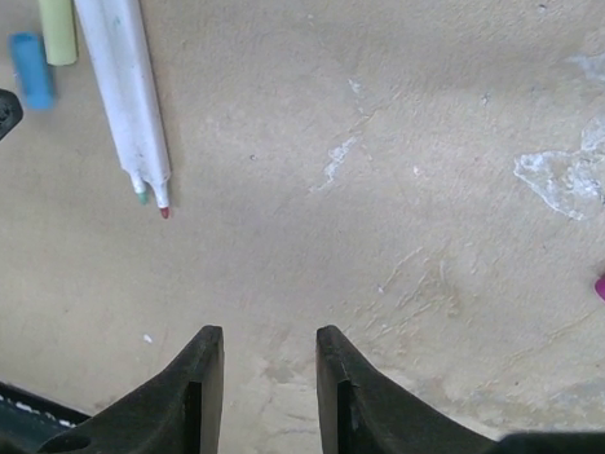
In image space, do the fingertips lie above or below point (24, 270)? In the camera image, the fingertips are below point (24, 270).
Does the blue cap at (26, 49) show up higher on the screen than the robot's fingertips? Yes.
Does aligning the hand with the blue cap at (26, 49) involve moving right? No.
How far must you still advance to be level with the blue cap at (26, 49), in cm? About 14.2 centimeters along the axis.
